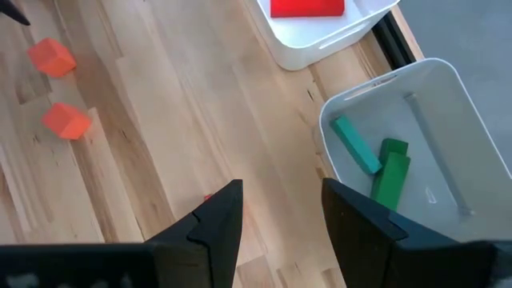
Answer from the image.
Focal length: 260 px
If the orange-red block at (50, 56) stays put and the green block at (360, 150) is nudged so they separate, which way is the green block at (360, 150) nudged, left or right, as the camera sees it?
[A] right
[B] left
[A]
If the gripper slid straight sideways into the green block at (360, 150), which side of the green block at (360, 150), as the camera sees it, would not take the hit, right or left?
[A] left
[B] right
[B]
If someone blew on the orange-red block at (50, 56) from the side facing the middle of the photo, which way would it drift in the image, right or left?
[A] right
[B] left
[B]
